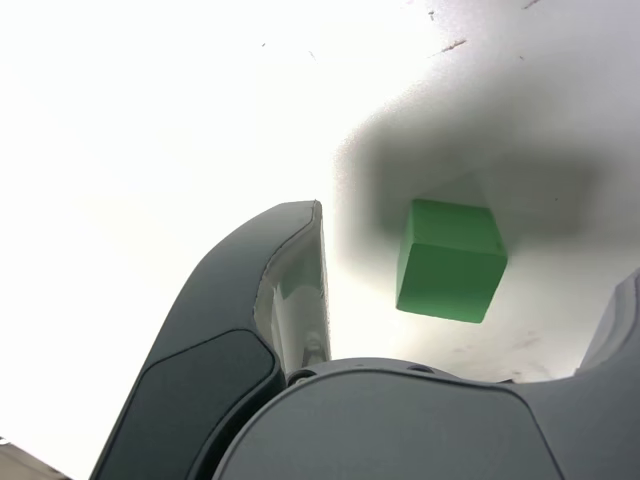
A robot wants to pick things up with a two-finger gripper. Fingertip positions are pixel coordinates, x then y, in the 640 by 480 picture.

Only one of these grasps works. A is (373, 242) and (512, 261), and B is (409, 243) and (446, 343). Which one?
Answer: A

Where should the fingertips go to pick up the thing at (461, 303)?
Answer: [[361, 245], [526, 257]]

